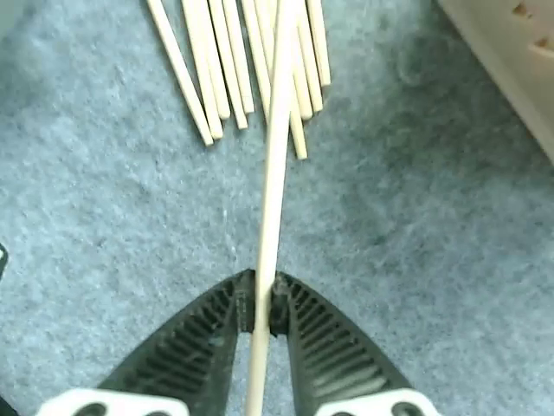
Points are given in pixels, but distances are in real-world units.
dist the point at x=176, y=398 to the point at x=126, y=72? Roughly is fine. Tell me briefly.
Close to 15 cm.
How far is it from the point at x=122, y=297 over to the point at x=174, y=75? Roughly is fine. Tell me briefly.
Roughly 11 cm in a straight line.
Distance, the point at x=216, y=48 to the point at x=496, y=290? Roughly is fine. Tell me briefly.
Around 18 cm.
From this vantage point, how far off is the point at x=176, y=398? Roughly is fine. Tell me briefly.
Roughly 8 cm.
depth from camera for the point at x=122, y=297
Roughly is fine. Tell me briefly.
The point at x=122, y=297 sits about 18 cm away.
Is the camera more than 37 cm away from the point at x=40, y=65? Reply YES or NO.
NO
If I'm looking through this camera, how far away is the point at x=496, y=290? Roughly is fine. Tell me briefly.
About 19 cm.
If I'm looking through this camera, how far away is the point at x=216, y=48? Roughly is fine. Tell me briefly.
It's 18 cm away.
